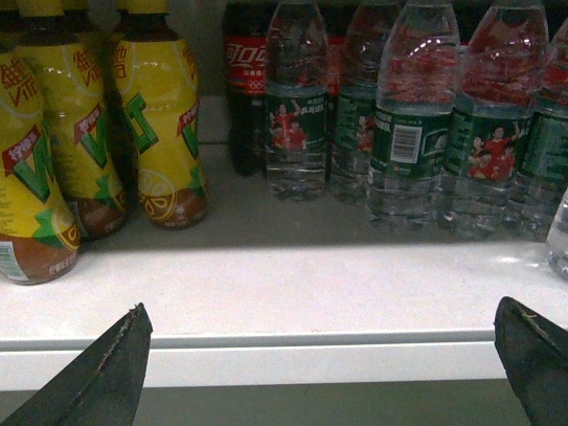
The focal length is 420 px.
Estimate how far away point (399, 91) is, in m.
0.338
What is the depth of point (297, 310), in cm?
31.2
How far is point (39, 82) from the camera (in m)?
0.300
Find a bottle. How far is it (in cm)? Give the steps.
Pixel: (421, 55)
Endpoints: (378, 95), (453, 104)
Apparent size = sqrt((453 - 378)^2 + (104 - 95)^2) = 76 px
Actual size ≈ 6.0 cm
Depth = focal length * actual size / apparent size = 420 * 6.0 / 76 = 33.2 cm
